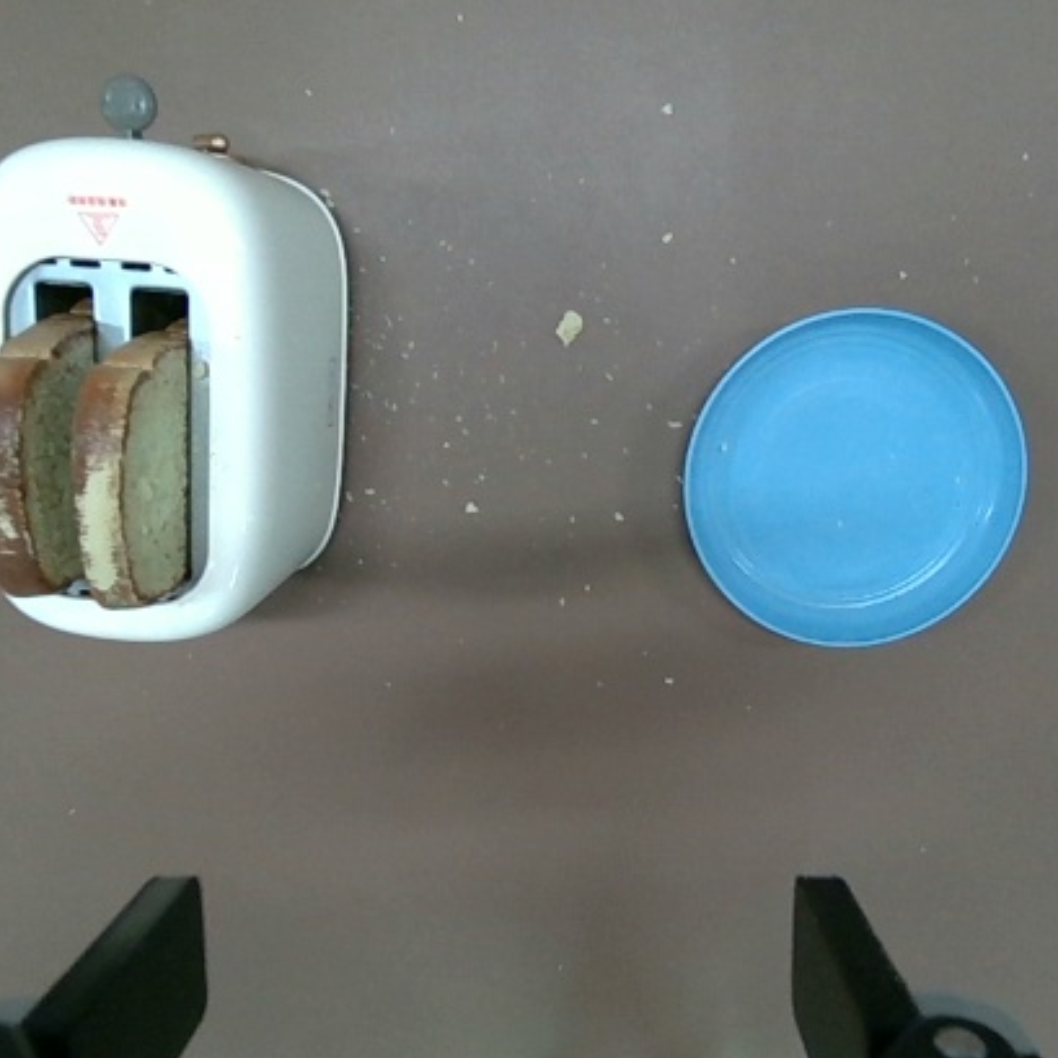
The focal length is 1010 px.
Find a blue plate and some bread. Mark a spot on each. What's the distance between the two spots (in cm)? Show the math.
Blue plate: pixel (857, 453), depth ~ 59.3 cm
Bread: pixel (133, 397), depth ~ 37.6 cm
Offset across the image ~ 33.6 cm
Depth offset = 59.3 - 37.6 = 21.7 cm
Straight-line distance = sqrt(offset across the image**2 + depth offset**2) = sqrt(33.6**2 + 21.7**2) = 40.0 cm
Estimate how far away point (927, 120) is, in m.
0.557
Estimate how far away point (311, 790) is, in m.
0.648
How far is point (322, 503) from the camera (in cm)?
54.3
